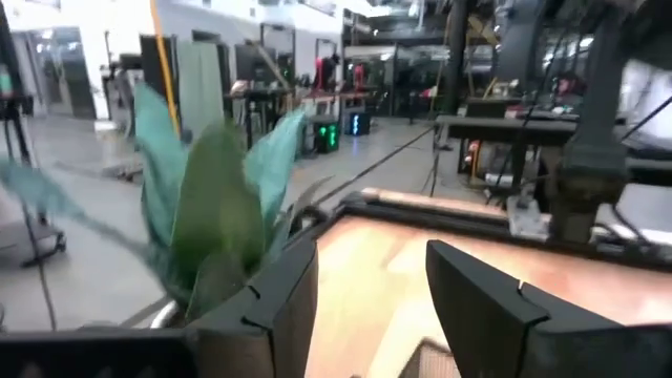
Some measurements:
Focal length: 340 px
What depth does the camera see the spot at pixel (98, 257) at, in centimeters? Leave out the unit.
204.1

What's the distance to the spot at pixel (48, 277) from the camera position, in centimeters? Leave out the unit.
183.9

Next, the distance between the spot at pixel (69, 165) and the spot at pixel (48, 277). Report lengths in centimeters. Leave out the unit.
247.8

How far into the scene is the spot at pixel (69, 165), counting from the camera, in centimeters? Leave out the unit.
373.4

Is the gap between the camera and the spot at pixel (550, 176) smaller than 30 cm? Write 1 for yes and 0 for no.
0

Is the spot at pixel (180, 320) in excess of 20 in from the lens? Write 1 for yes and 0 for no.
0

